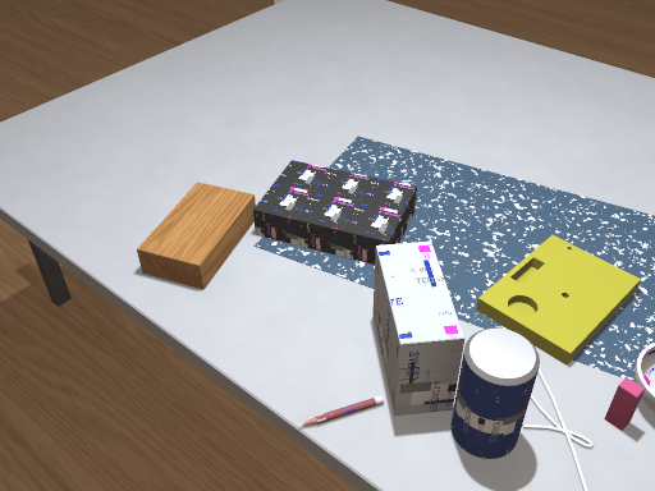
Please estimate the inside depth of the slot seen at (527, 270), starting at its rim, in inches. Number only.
0.6
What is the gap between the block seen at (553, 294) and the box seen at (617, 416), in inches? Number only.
2.6
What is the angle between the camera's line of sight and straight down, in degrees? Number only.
49
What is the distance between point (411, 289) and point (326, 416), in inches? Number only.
6.1
